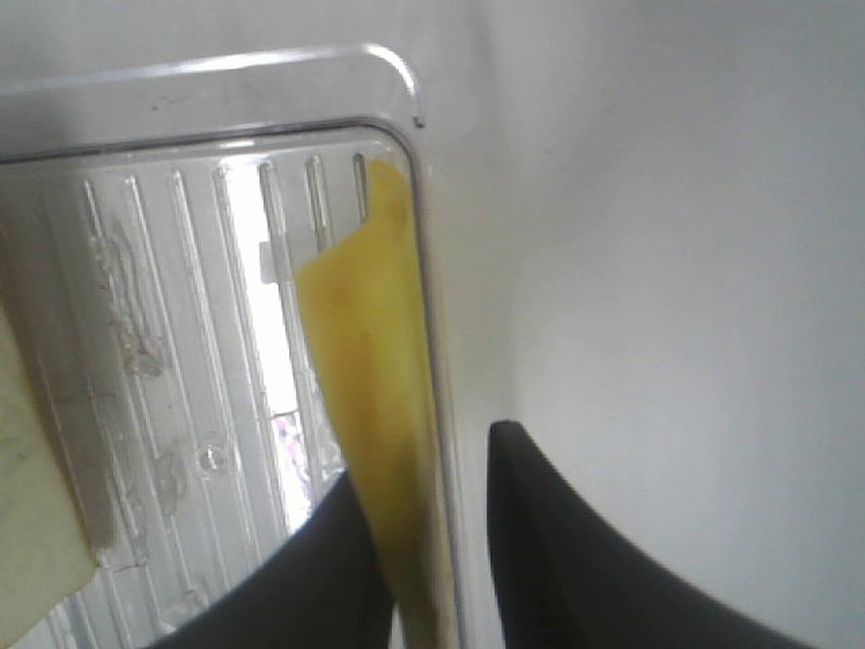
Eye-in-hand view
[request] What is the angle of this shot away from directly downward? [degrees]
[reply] 20°
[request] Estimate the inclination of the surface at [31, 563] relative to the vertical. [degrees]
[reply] 6°
